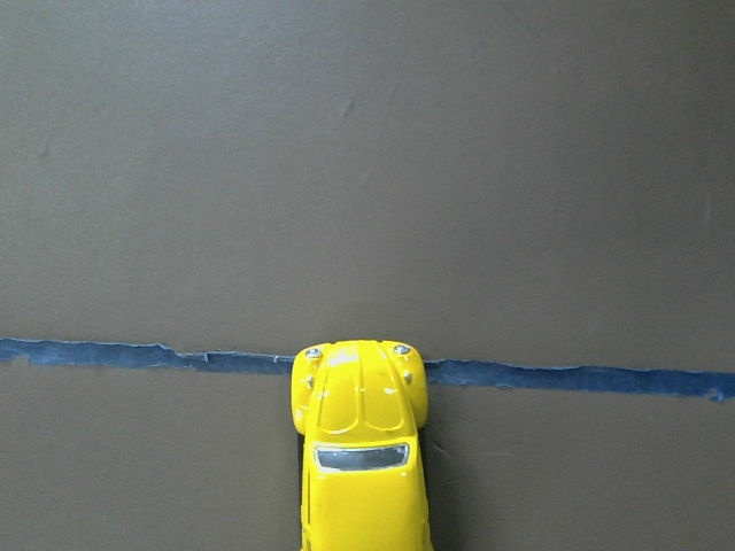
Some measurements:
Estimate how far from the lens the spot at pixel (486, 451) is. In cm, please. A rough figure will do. ~20 cm
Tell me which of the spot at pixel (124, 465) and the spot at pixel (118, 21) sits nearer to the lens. the spot at pixel (124, 465)
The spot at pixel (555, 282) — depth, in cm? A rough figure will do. ~21 cm
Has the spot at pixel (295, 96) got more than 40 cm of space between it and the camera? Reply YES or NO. NO
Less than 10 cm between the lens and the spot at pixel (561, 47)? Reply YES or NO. NO
